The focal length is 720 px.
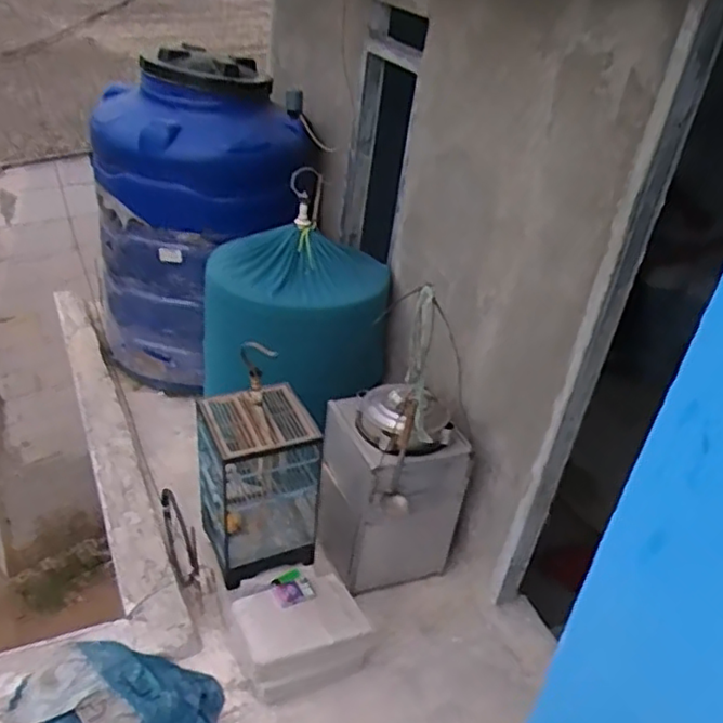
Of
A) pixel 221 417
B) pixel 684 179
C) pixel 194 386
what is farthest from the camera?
pixel 194 386

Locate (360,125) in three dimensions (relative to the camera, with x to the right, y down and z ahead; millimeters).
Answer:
(-2, -832, 2522)

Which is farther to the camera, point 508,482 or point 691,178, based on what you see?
point 508,482

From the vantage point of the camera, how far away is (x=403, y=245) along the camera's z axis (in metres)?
2.25

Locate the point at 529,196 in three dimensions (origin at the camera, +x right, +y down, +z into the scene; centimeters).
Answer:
(40.2, -39.4, 171.3)

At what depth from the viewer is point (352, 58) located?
2675mm

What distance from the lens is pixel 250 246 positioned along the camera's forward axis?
2161 mm

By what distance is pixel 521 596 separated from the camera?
197.2 centimetres

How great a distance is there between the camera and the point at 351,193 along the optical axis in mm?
2633

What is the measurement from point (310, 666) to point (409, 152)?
1485 mm

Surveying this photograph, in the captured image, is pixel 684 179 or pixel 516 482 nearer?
pixel 684 179

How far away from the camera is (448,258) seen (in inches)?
78.94

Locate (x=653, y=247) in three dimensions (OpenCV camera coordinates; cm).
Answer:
(64.5, -25.2, 158.5)

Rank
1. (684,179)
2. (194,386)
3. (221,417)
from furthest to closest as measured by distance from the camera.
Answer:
(194,386), (221,417), (684,179)

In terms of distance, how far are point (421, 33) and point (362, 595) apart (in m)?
1.71

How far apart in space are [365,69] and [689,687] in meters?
2.34

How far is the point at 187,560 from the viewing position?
73.11 inches

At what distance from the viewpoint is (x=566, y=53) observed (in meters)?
1.61

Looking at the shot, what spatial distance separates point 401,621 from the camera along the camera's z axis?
1.80 meters

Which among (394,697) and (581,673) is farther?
(394,697)

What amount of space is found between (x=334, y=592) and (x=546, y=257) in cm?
97.7

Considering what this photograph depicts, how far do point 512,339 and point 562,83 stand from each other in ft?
2.03

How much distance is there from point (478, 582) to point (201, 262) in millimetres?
1309
